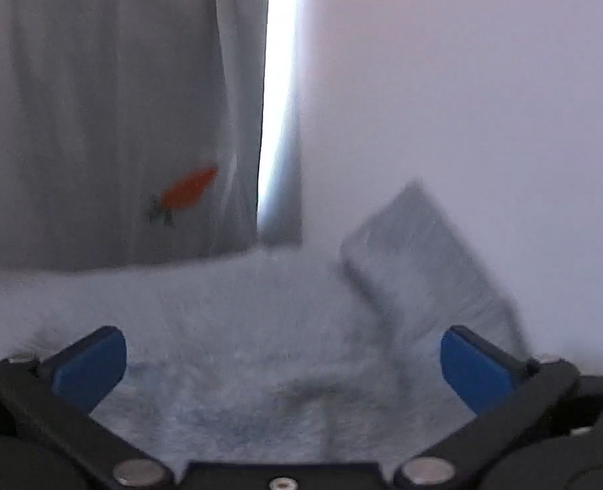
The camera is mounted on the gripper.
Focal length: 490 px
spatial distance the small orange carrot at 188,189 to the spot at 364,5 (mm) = 197
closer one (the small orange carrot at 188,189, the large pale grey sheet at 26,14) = large pale grey sheet
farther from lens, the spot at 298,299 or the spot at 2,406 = spot at 298,299
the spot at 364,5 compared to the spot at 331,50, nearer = spot at 364,5
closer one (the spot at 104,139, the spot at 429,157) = spot at 429,157
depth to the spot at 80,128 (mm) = 310
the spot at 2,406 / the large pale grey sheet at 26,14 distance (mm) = 279
